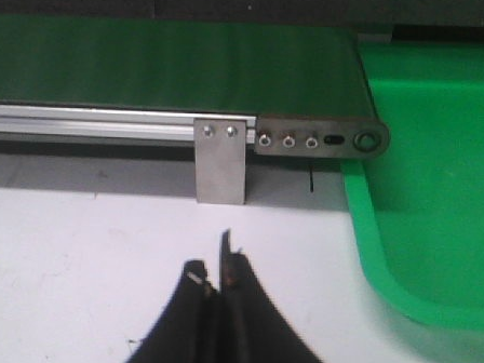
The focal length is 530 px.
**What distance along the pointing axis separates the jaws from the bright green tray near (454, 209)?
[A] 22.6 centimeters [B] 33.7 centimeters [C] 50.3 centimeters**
[A]

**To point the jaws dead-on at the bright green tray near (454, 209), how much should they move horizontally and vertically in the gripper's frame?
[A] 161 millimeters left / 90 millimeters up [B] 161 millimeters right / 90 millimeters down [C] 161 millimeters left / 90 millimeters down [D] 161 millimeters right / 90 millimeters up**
[B]

